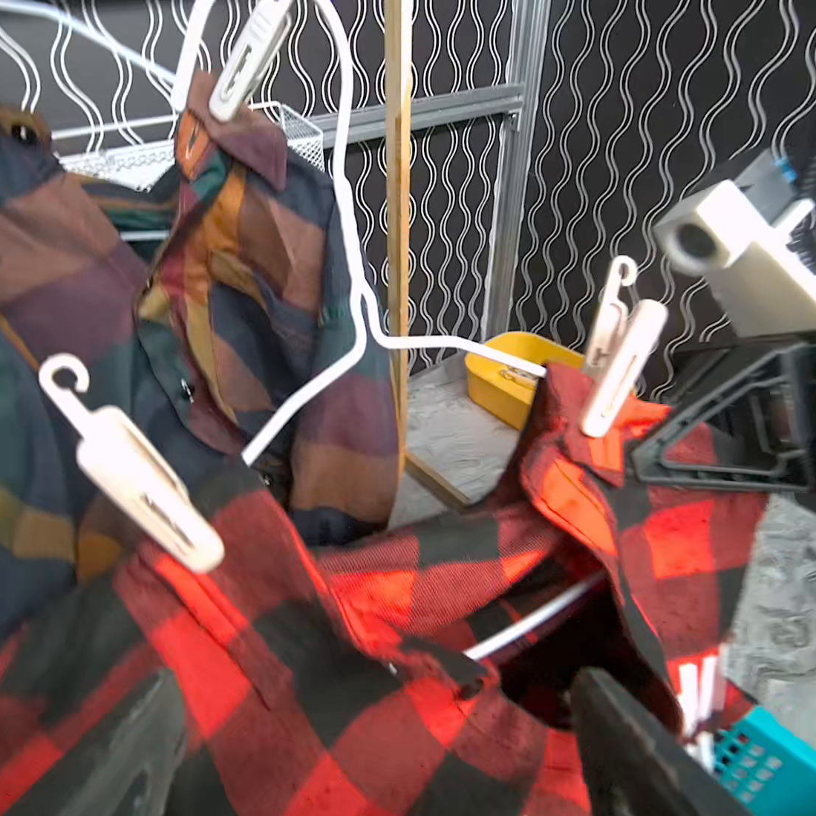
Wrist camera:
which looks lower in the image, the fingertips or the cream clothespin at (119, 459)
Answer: the fingertips
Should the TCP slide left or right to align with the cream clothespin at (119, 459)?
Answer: left
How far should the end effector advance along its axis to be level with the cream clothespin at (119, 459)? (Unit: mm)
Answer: 61 mm
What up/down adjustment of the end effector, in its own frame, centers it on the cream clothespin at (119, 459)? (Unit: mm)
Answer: up: 14 mm
